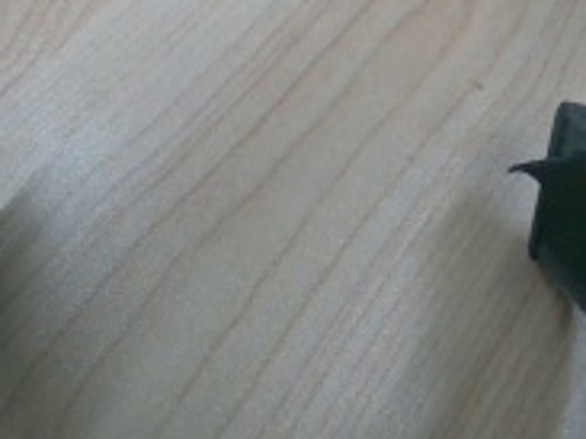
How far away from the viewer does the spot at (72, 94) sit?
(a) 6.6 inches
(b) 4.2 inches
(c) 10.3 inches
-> b
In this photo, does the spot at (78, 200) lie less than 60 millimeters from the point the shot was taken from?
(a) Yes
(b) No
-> b
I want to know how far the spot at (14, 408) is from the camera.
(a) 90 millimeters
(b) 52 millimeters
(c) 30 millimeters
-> a
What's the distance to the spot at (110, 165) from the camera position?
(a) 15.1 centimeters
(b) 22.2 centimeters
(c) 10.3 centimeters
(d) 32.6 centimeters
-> c
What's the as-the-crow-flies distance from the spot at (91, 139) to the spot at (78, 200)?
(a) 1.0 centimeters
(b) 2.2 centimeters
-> a
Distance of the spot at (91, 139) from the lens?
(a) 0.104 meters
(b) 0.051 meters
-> a
